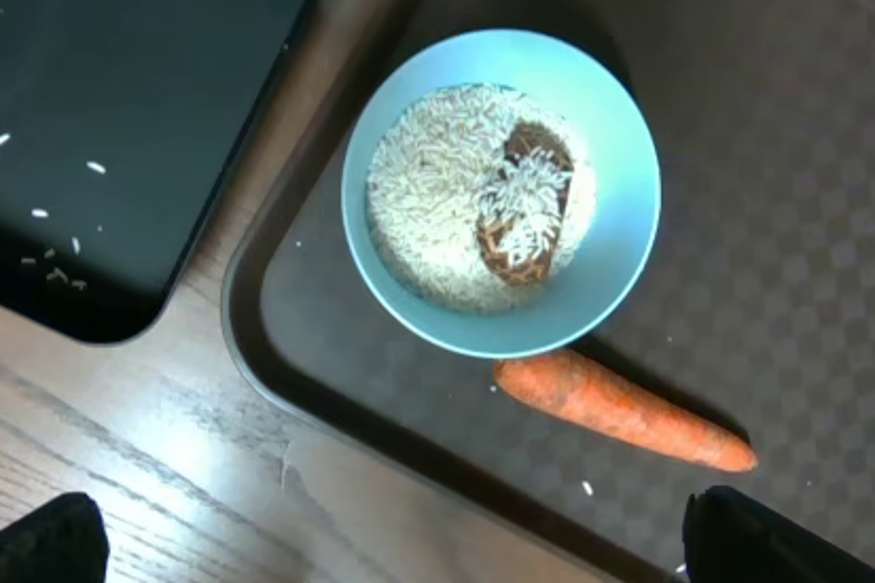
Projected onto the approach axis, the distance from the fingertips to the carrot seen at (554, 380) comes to 0.163m.
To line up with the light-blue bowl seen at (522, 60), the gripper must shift right.
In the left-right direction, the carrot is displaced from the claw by 0.064m right.
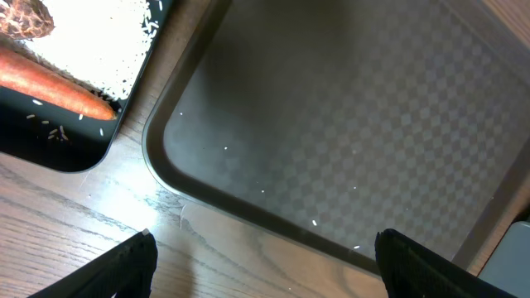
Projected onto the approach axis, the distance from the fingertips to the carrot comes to 0.114m.
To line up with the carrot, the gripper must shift left.
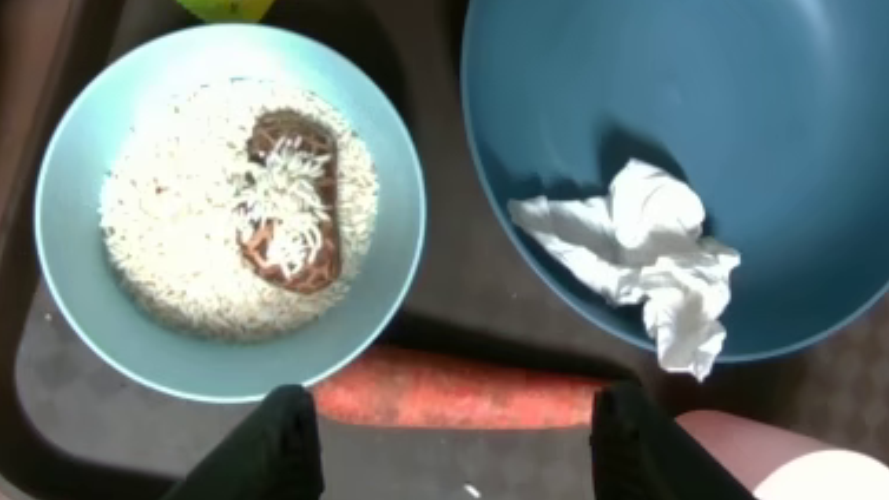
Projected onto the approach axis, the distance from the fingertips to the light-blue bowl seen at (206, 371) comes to 0.123m.
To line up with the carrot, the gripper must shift left.
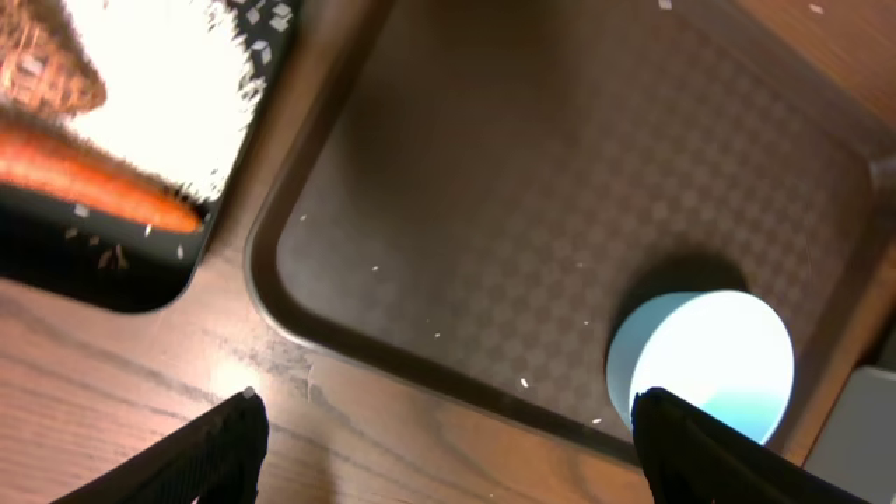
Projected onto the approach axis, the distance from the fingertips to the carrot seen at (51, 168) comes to 0.125m.
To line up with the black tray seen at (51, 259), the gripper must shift left.
